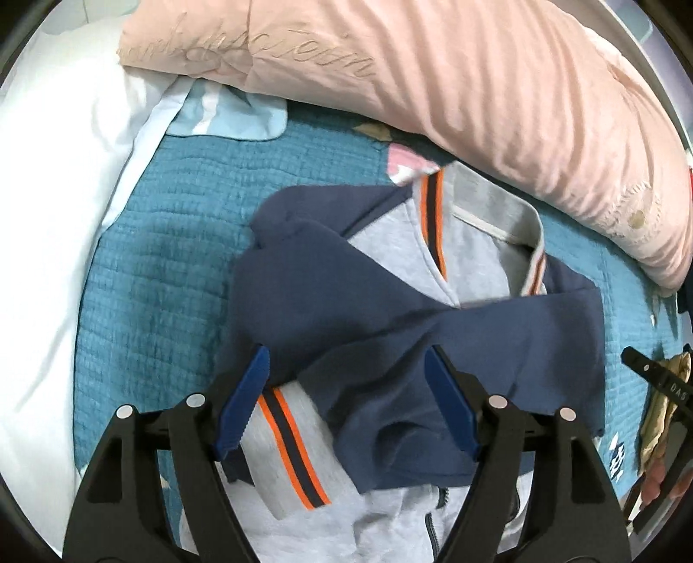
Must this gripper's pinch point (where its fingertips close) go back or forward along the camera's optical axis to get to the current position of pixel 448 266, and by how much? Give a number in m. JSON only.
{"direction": "forward", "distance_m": 0.055}

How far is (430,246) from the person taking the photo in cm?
18.5

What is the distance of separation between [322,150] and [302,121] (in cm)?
3.9

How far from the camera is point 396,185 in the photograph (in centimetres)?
20.2

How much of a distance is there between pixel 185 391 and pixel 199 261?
90 mm

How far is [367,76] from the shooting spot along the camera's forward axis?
0.147m

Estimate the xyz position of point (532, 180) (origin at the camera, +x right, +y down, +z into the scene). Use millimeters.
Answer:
(167, -87, 180)

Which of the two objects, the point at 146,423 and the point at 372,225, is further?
the point at 372,225

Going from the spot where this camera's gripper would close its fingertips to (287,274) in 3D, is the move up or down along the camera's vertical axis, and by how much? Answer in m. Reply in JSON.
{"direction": "up", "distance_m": 0.038}

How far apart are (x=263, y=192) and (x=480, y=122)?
0.563 ft

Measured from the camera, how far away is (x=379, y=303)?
6.09 inches

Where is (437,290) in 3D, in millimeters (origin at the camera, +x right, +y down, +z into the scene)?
(65, 7, 176)

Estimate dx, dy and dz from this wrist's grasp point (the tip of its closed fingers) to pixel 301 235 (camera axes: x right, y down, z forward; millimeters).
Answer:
(-25, -61, 28)

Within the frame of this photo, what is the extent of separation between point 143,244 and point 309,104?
0.620 feet

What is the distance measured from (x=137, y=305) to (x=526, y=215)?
12.65 inches

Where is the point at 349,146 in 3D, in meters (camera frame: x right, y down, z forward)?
(0.005, -0.112, 0.204)

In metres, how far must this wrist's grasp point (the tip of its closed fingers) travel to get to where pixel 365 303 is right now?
0.034

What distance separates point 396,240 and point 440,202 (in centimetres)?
5.1

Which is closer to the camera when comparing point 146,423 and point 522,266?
point 146,423

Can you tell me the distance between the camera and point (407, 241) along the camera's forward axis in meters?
0.181

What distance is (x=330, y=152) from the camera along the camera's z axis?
20.0cm

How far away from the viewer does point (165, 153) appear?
0.177m

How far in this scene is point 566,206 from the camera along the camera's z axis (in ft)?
0.642

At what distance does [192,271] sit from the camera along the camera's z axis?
0.542 ft
